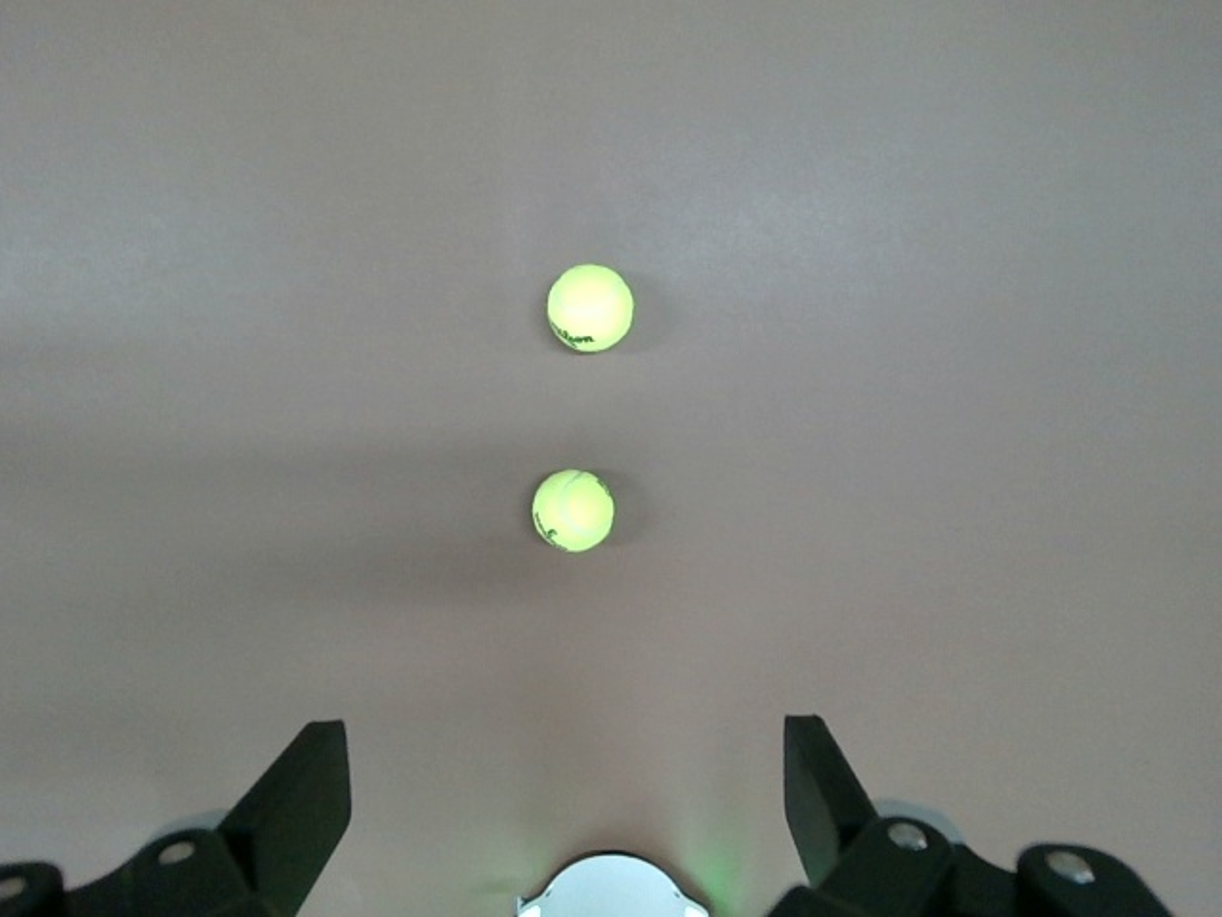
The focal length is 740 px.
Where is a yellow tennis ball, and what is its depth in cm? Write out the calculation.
Location: (592, 297)
Opposite edges: (590, 264), (590, 350)
Apparent size = 350 - 264 = 86 px
Physical size ≈ 6.6 cm
Distance from the camera = focal length × physical size / apparent size = 740 × 6.6 / 86 = 56.8 cm
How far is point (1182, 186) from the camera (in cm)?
59.1
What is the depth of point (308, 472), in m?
0.657
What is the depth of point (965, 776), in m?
0.703
